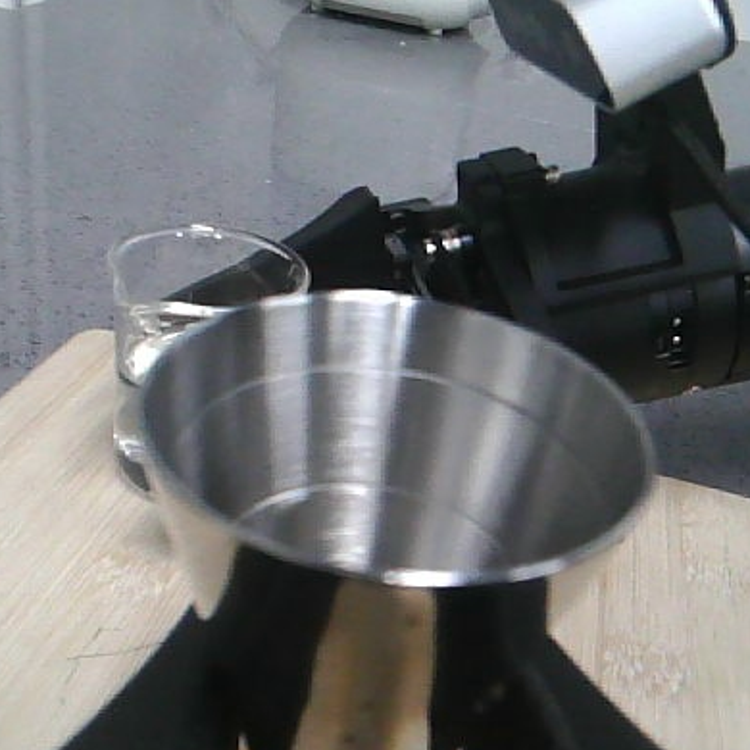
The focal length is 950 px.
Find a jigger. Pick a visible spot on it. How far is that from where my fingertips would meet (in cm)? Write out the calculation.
Where the fingertips would meet: pixel (357, 659), depth ≈ 11.6 cm
Jigger: pixel (387, 472), depth ≈ 11.5 cm
Forward = object depth - fingertip depth = 11.5 - 11.6 = -0.1 cm
Right of the fingertips ≈ 0.4 cm
Down from the fingertips ≈ -2.3 cm
Distance = √(forward² + right² + down²) = √((-0.1)² + 0.4² + (-2.3)²) = 2.3 cm
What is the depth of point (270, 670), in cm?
8.3
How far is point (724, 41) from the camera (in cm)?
20.0
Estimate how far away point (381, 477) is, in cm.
11.5
